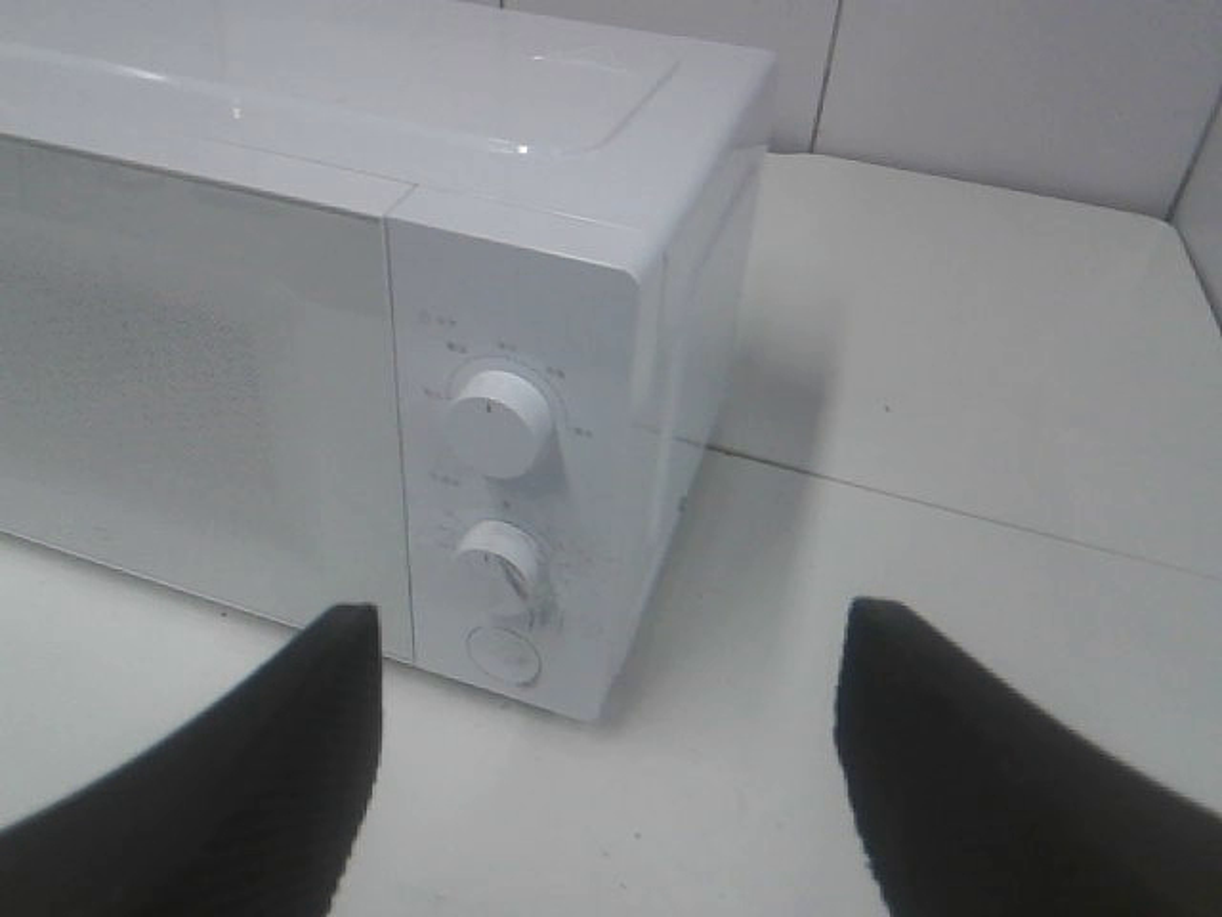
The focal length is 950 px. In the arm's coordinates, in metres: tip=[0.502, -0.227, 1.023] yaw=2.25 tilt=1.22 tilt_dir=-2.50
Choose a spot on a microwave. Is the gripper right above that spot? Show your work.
Microwave: at (575, 232)
Going straight down, the gripper lands: below the picture
Offset right in the picture: about -0.001 m
Offset up in the picture: about 0.222 m
Picture right, in the arm's axes = (cos(yaw), sin(yaw)) = (cos(2.25), sin(2.25)) = (-0.628, 0.778)
Picture up, in the arm's axes = (-sin(yaw), cos(yaw)) = (-0.778, -0.628)
Move = offset right * picture right + offset up * picture up = -0.001 * (-0.628, 0.778) + 0.222 * (-0.778, -0.628) = (-0.172, -0.140) m
New position = tip + move = (0.502, -0.227) + (-0.172, -0.140) = (0.330, -0.367) m
Distance to move = sqrt((-0.172)^2 + (-0.140)^2) = 0.222 m
Lined up (within 0.02 m)? 0.222 >= 0.02, so no
